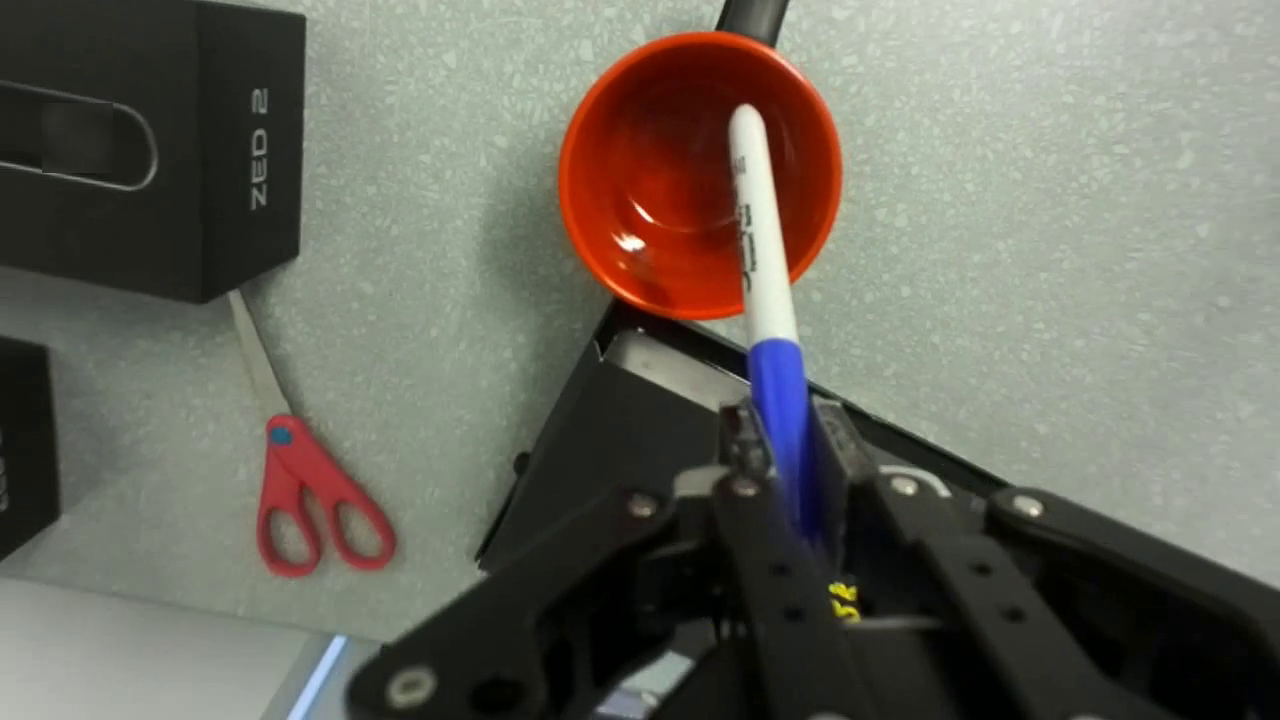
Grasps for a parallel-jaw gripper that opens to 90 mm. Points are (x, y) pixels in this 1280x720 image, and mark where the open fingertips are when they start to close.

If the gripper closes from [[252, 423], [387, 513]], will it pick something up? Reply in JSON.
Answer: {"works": false, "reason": "finger_hits_object"}

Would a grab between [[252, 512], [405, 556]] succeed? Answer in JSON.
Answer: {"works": true}

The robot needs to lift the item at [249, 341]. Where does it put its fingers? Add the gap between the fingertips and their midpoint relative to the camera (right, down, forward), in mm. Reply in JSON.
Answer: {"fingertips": [[239, 462], [394, 475]], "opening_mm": 79, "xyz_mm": [-165, 53, 371]}

